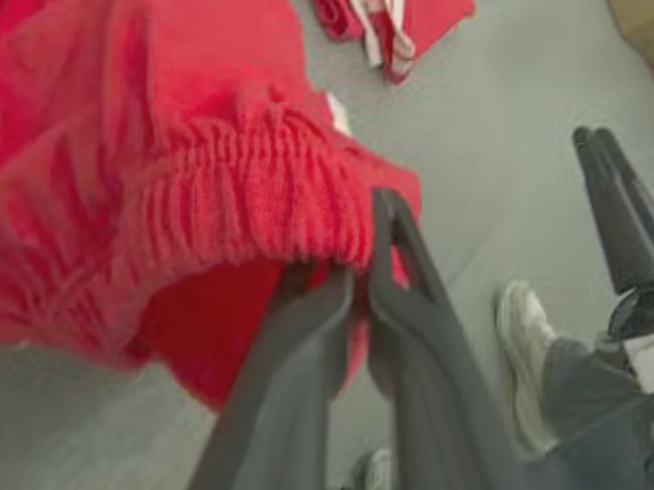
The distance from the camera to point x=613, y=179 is 0.302 m.
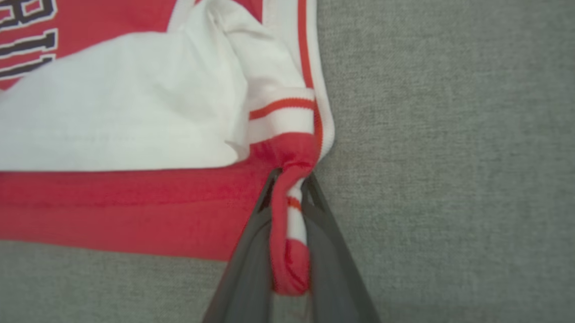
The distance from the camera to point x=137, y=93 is 0.092 m.
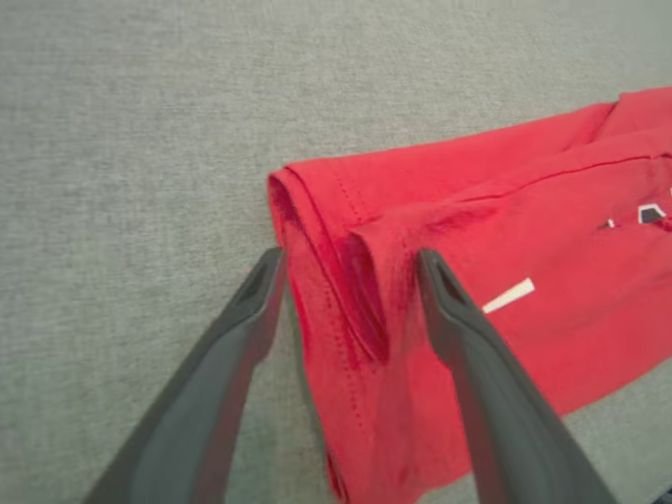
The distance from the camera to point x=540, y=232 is 0.134 m.
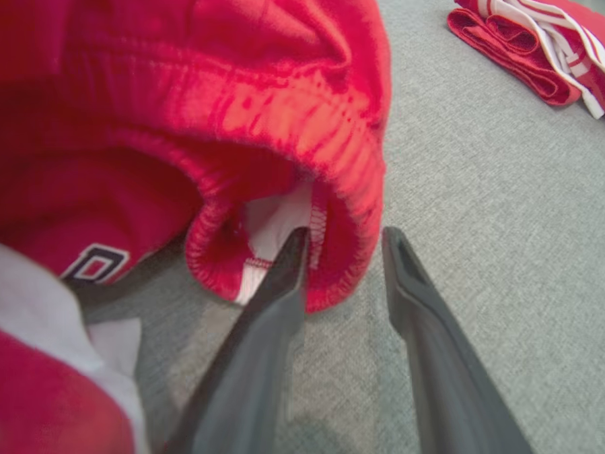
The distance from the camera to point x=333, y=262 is 0.103 m.
